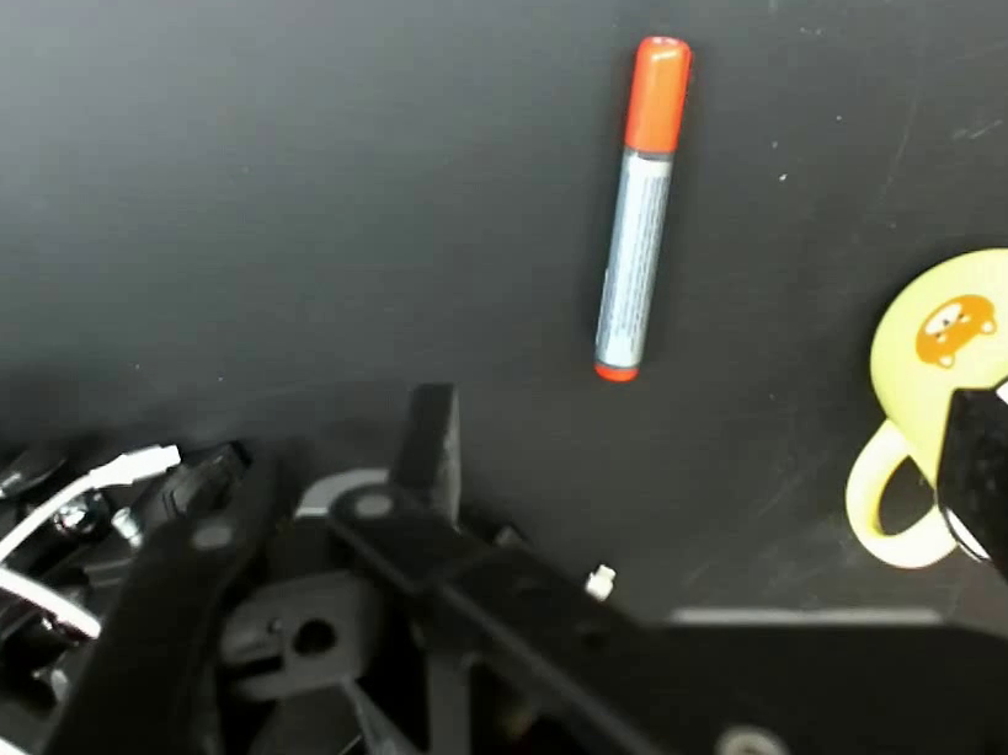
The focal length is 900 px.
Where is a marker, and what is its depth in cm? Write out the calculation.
Location: (640, 210)
Endpoints: (614, 381), (667, 37)
Apparent size = √((667 − 614)² + (381 − 37)²) = 348 px
Physical size ≈ 13.1 cm
Distance = focal length × physical size ÷ apparent size = 900 × 13.1 ÷ 348 = 33.9 cm
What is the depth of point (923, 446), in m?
0.312
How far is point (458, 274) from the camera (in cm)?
35.3
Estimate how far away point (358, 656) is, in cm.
11.6
